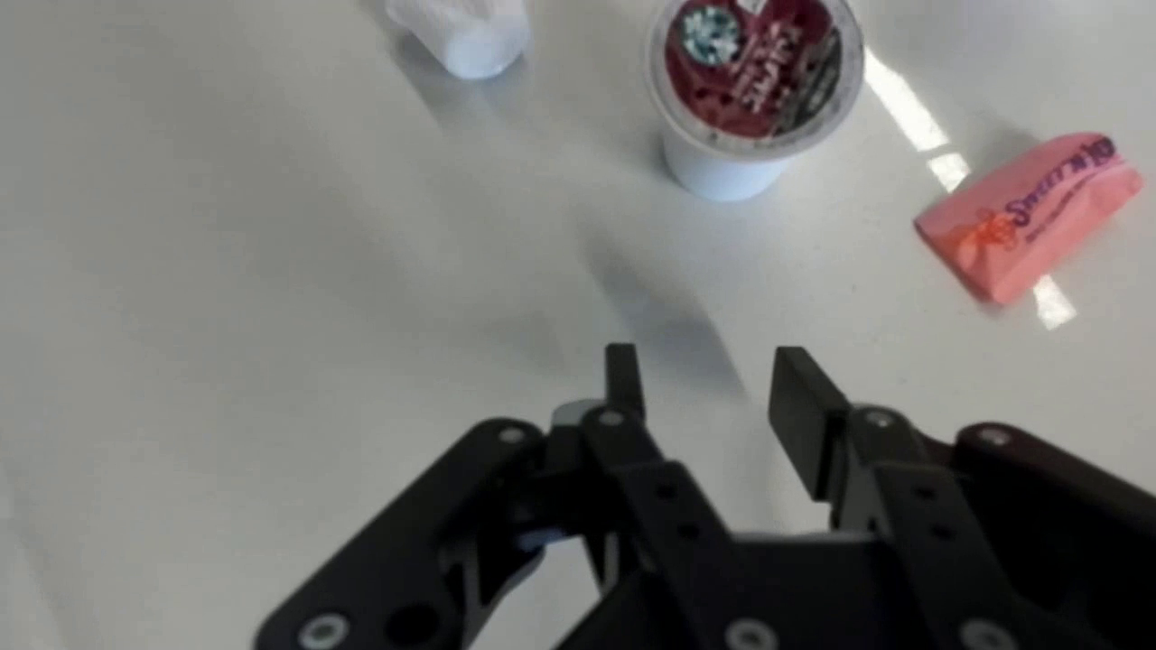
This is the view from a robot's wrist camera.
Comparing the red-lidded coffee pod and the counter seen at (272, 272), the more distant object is the counter.
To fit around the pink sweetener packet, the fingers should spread 0.030 m.
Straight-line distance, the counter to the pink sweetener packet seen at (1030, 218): 0.218 m.
